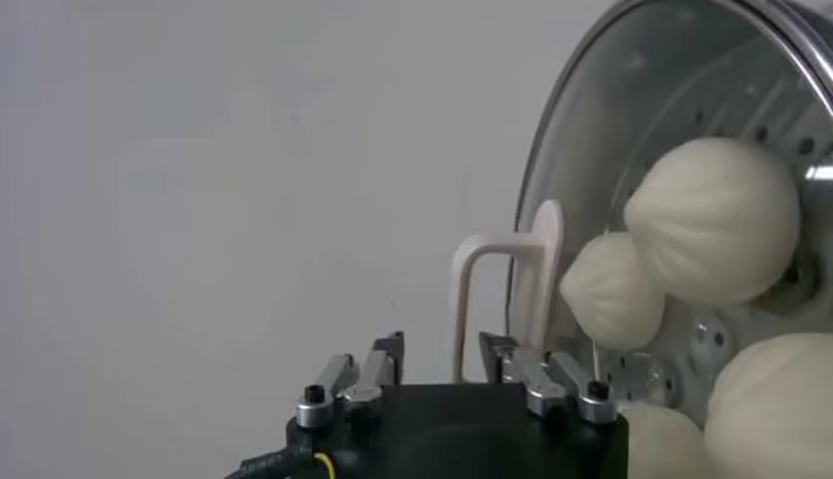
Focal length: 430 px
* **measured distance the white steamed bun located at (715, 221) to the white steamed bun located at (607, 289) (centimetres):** 9.1
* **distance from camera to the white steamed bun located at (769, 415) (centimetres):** 13.2
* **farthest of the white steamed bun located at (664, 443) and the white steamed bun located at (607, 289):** white steamed bun located at (607, 289)
